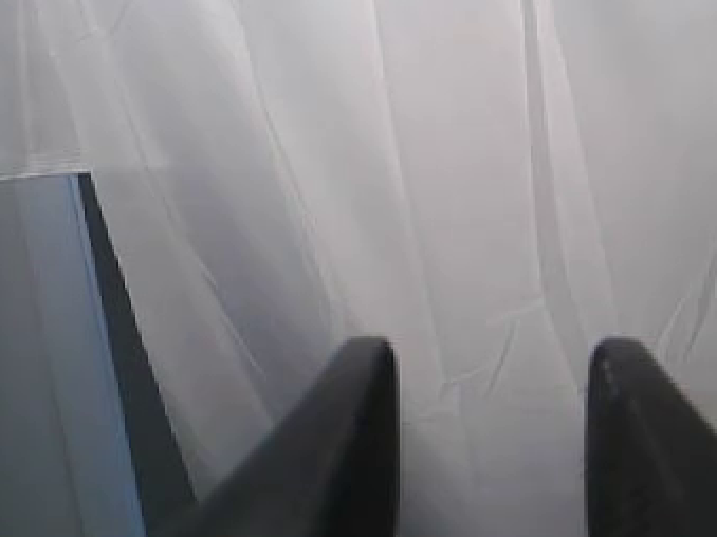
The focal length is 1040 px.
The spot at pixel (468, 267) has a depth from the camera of 85.3 centimeters.
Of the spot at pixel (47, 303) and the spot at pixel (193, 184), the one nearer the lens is the spot at pixel (193, 184).
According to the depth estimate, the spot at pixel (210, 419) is 102.4 centimeters from the camera.
